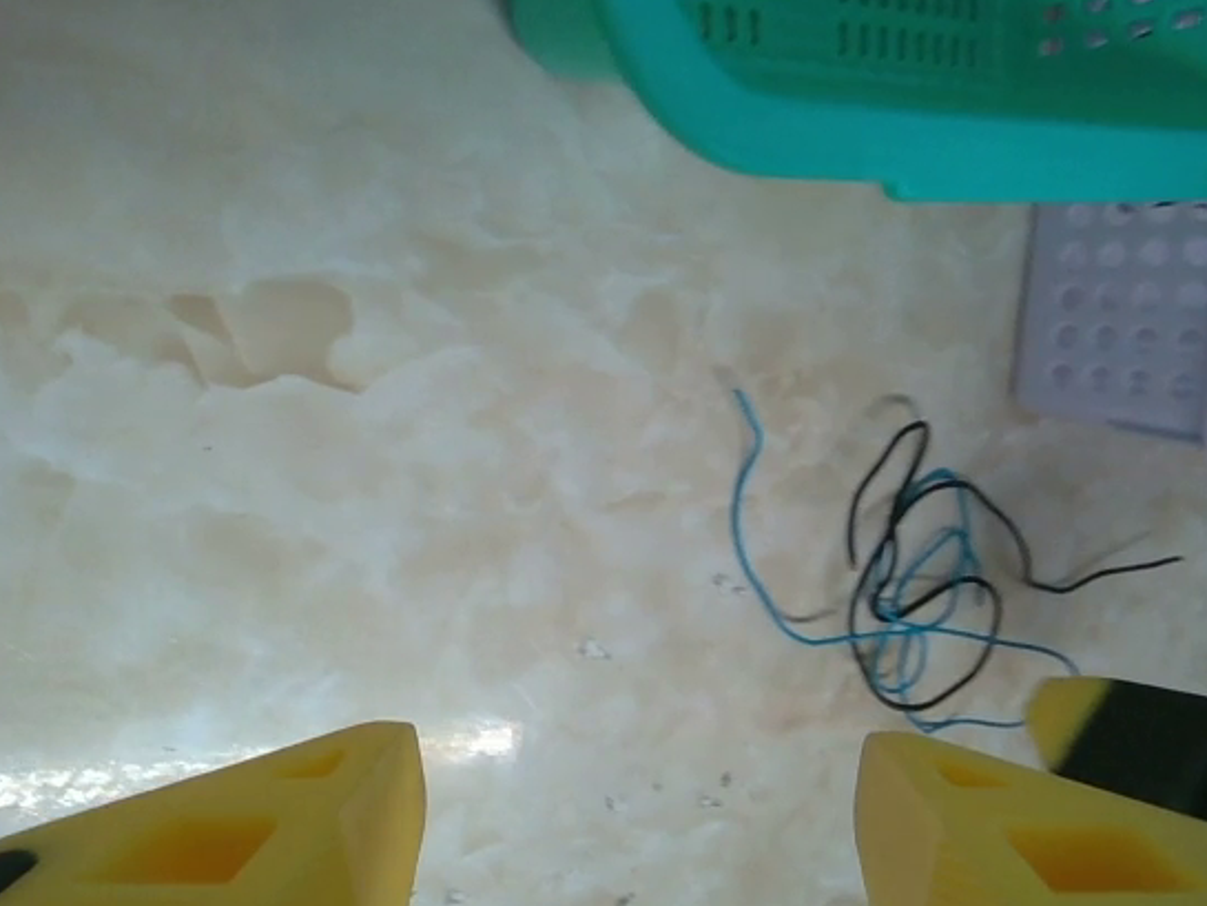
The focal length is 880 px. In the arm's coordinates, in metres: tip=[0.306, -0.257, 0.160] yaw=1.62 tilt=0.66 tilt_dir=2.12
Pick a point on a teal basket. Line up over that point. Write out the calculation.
Teal basket: at (937, 56)
Where the gripper would land: (306, 513)
Gap right in the image ≈ 0.212 m
Gap up in the image ≈ 0.138 m
Image right, in the arm's axes = (cos(yaw), sin(yaw)) = (cos(1.62), sin(1.62)) = (-0.049, 0.999)
Image up, in the arm's axes = (-sin(yaw), cos(yaw)) = (-0.999, -0.049)
Move = gap right × image right + gap up × image up = 0.212 × (-0.049, 0.999) + 0.138 × (-0.999, -0.049) = (-0.148, 0.205) m
Goal = tip + move = (0.306, -0.257) + (-0.148, 0.205) = (0.158, -0.052) m
Length of the move = √((-0.148)² + 0.205²) = 0.253 m
Lined up before the move (within 0.02 m)? 0.253 ≥ 0.02, so no
